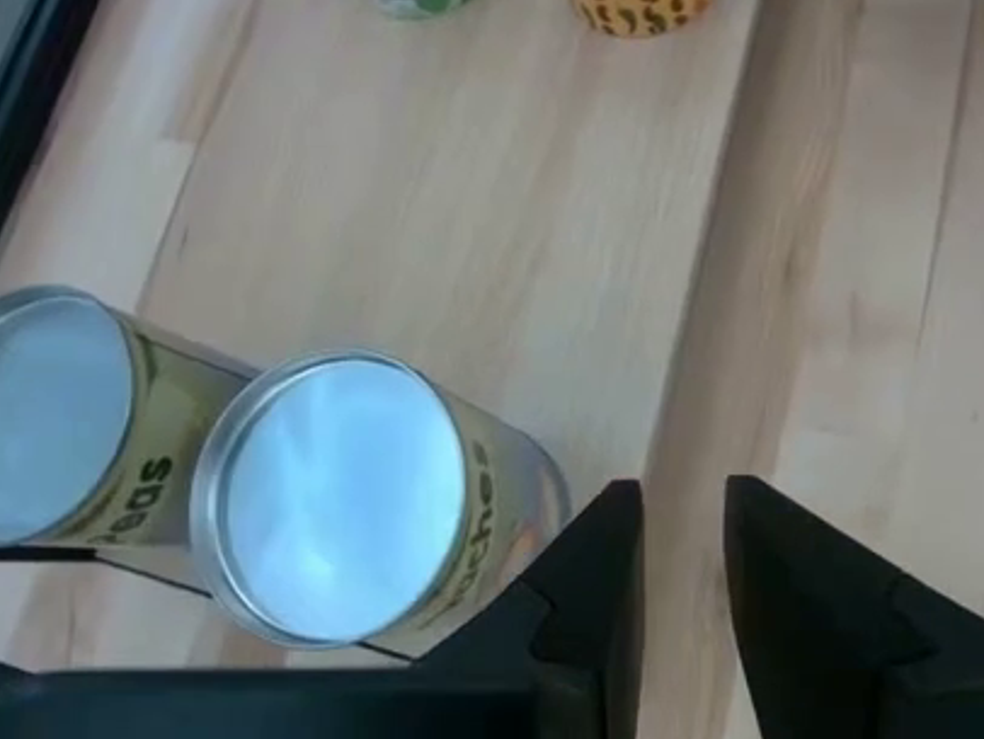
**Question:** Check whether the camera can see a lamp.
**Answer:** nope

